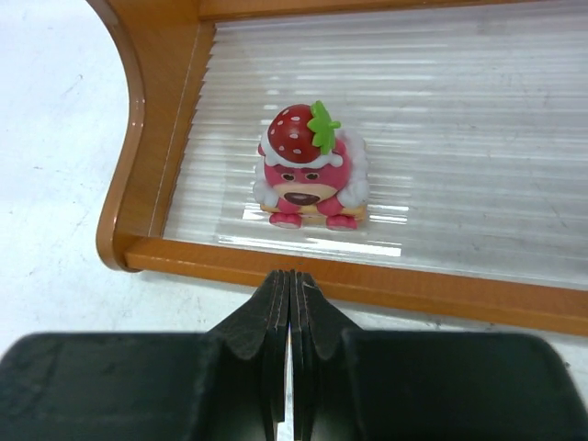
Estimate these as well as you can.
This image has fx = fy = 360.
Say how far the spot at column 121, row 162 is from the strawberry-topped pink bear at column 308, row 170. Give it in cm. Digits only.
11.0
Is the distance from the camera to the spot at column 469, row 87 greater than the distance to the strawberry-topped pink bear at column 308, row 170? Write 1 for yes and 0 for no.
1
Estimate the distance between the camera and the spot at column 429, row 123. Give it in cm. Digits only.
19.7
